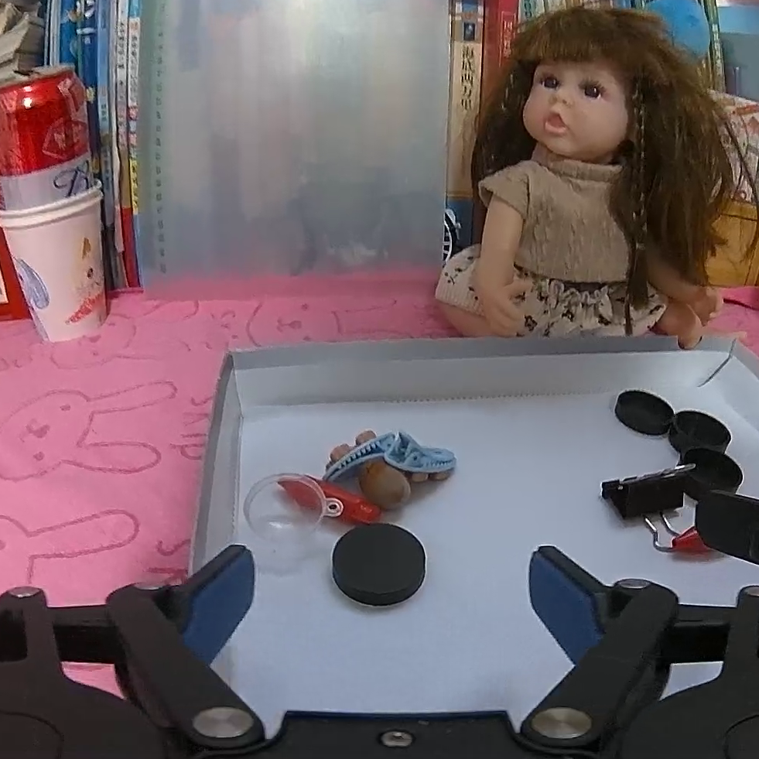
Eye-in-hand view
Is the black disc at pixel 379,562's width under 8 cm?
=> yes
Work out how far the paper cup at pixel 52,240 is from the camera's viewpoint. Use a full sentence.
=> From where the picture was taken, the paper cup at pixel 52,240 is about 30.4 cm away.
